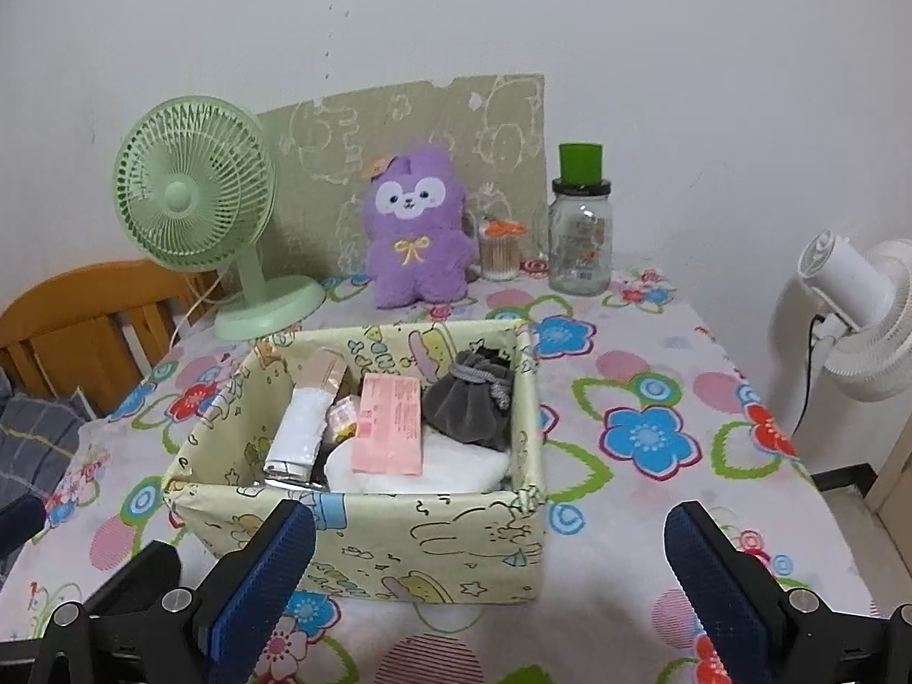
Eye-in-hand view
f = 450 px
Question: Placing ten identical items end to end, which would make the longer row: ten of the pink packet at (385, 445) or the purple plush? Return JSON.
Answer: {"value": "the purple plush"}

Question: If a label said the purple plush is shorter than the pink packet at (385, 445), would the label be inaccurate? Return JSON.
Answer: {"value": "yes"}

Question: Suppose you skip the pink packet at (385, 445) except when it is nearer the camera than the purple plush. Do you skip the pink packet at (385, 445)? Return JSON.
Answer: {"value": "no"}

